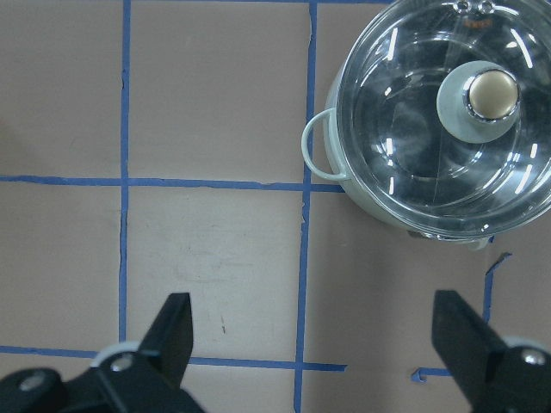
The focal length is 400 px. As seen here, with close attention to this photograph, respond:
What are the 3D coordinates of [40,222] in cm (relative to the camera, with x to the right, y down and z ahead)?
(-31.8, 2.3, 52.9)

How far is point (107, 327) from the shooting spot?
535mm

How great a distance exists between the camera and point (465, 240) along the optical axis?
376mm

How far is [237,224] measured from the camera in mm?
521

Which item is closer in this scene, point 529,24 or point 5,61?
point 529,24

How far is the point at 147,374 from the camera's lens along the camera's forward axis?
0.312ft

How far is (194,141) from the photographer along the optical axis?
0.52 meters

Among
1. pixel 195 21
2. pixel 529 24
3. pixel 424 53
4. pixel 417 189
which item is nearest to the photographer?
pixel 529 24

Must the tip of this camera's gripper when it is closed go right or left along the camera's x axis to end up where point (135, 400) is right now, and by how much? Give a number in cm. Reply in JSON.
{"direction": "left", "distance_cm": 4.2}

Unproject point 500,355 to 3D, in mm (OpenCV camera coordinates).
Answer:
(58, 40, 106)

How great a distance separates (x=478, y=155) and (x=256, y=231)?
10.98 inches

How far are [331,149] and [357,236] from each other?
5.89 inches

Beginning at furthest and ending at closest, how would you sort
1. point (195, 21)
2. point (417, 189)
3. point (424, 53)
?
point (195, 21) → point (417, 189) → point (424, 53)

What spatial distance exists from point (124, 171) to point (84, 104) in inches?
3.93

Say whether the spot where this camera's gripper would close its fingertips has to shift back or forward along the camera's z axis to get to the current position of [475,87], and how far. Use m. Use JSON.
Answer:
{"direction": "forward", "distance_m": 0.156}

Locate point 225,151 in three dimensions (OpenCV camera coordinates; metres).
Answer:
(-0.074, -0.069, 0.516)

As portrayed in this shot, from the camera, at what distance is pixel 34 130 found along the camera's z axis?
52.3cm

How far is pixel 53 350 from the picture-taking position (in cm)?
53.9

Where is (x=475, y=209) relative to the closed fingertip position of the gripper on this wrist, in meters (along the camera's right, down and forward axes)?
(0.185, -0.034, 0.251)

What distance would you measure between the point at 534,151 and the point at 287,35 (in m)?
0.31

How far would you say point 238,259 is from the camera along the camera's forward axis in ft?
1.72

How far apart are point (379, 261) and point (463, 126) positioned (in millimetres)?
230

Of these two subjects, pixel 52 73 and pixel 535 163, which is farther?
pixel 52 73

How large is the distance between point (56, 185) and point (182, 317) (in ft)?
1.57

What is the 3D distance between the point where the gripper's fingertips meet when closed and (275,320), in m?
0.38

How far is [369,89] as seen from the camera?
1.472 feet

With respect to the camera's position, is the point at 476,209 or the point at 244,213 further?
the point at 244,213
